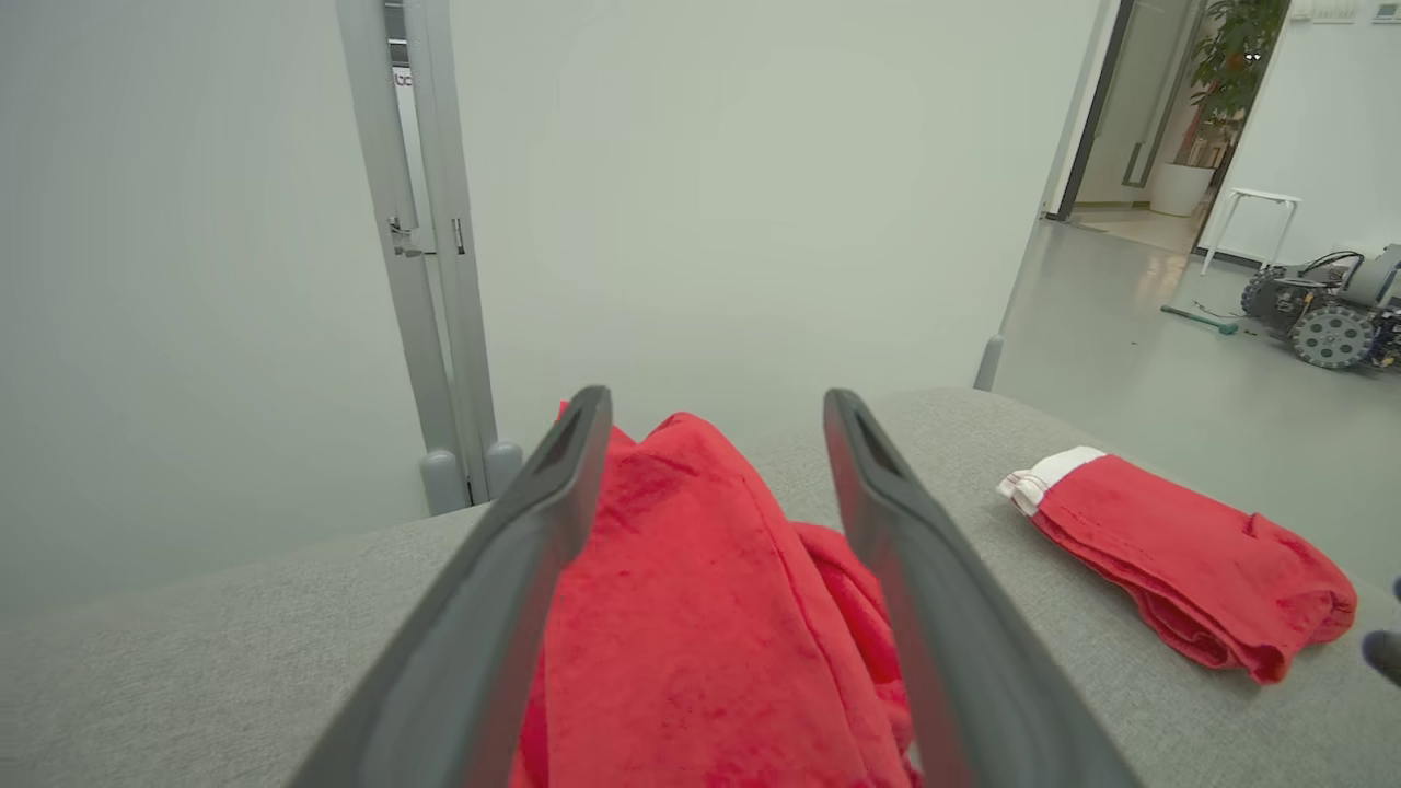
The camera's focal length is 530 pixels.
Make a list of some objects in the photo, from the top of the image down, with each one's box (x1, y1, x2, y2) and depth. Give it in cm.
- white partition panel: [447, 0, 1100, 447]; 65.4 cm
- red cloth: [512, 415, 916, 787]; 15.8 cm
- red cloth: [1032, 455, 1357, 684]; 28.1 cm

